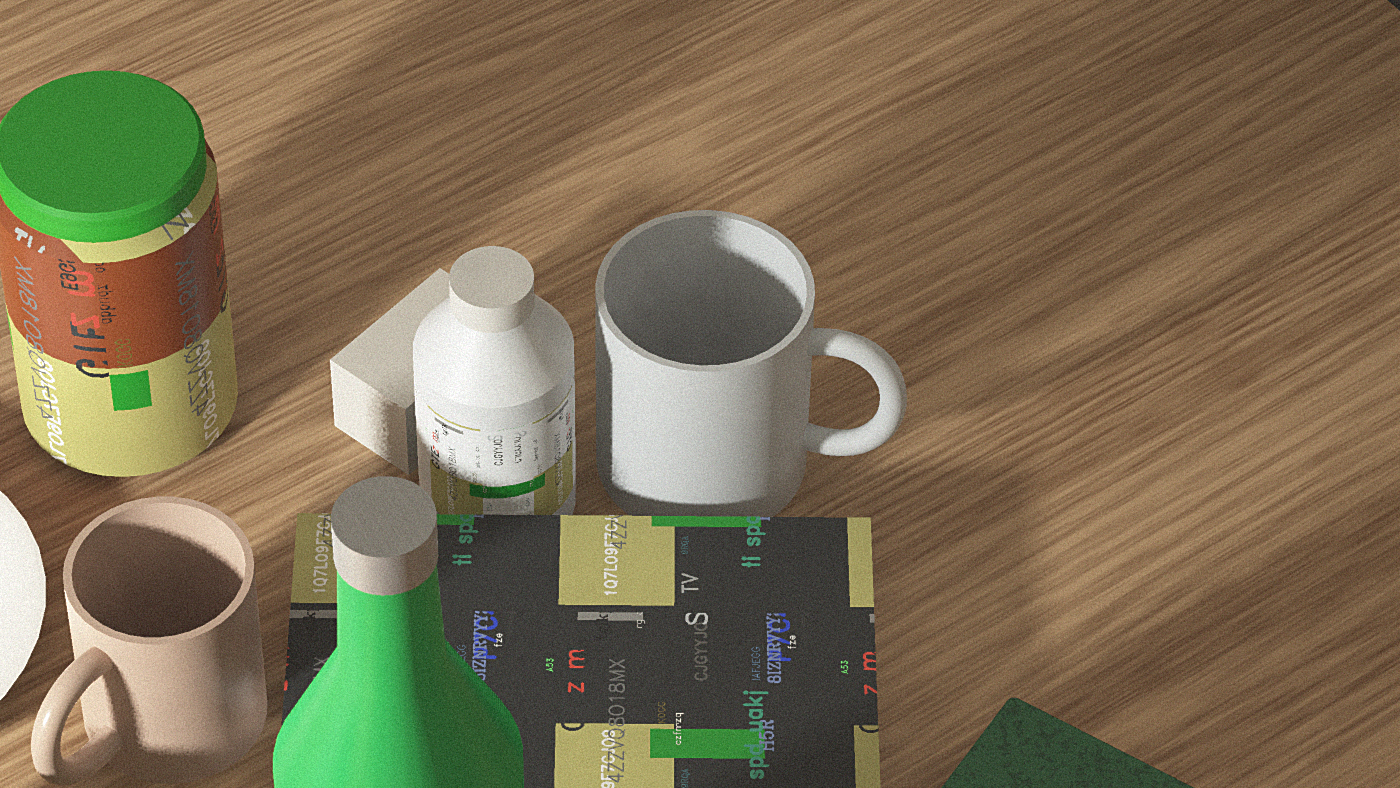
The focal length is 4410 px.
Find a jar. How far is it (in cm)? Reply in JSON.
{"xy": [115, 273], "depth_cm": 156.3}
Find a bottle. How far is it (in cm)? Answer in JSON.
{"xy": [495, 393], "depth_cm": 156.6}
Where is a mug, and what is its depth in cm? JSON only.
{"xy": [158, 682], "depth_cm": 151.6}
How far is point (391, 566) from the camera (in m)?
1.25
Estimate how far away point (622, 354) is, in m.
1.58
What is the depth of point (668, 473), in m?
1.61
